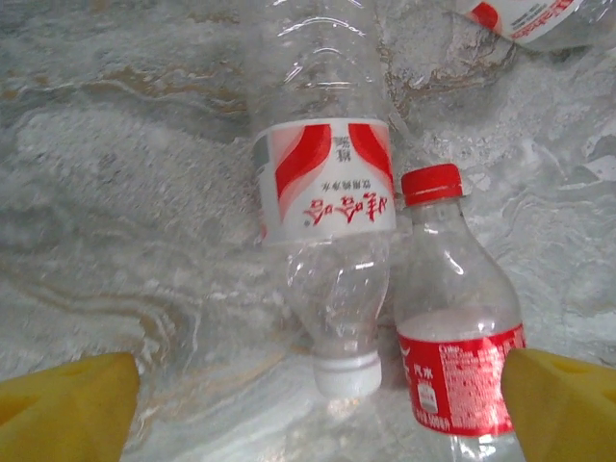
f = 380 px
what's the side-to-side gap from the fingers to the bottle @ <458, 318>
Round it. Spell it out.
Seven centimetres to the right.
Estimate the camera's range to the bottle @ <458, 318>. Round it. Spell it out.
Seventeen centimetres.
